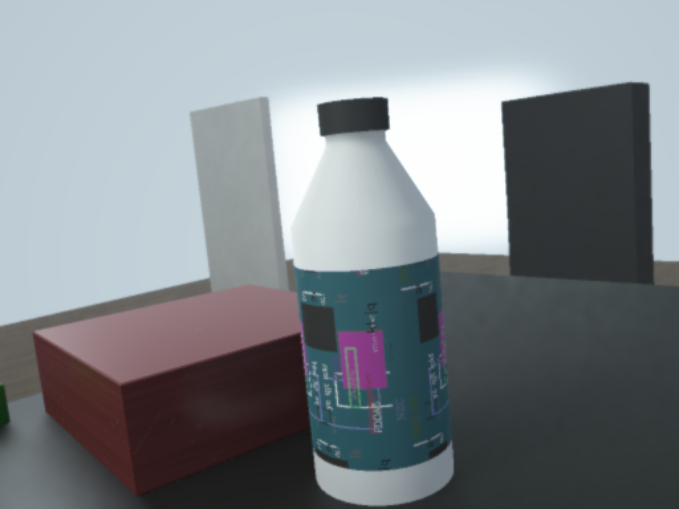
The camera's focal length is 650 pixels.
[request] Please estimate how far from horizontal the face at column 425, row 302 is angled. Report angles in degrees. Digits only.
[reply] 90
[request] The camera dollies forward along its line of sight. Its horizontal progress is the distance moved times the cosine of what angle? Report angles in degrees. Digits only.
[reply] 8
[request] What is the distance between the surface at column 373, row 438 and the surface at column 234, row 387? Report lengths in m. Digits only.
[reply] 0.087
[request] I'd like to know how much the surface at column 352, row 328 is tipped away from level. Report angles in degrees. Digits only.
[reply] 90
